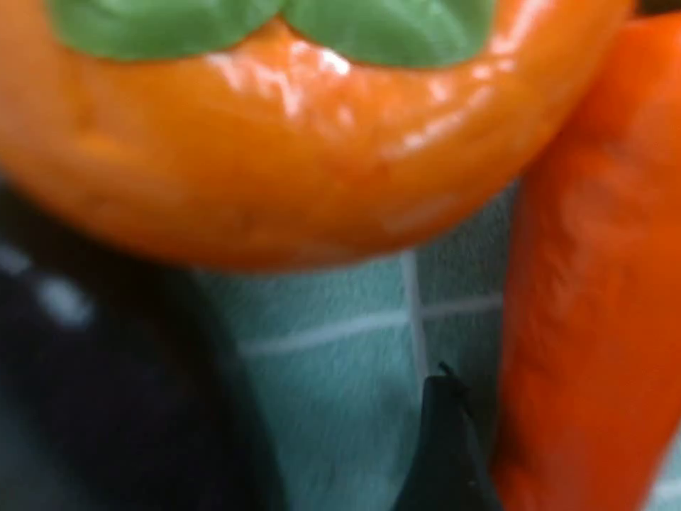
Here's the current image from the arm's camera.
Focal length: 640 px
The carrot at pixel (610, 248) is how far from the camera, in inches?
Approximately 3.3 inches.
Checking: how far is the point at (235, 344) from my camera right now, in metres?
Its depth is about 0.120 metres.
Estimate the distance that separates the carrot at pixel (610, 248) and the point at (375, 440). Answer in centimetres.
Roughly 6.3 centimetres in a straight line.
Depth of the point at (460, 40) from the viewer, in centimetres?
Maybe 6.3 centimetres.
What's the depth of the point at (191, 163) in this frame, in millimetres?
64 millimetres from the camera.
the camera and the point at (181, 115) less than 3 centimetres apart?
Nope.
